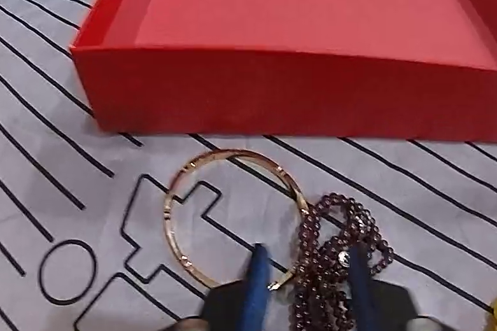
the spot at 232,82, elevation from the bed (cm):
3.4
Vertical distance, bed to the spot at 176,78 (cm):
3.6
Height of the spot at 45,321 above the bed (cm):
0.0
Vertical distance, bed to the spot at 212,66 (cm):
4.2
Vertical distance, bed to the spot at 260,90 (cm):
3.0
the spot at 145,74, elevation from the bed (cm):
3.8
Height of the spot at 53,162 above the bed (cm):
0.0
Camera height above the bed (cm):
13.6
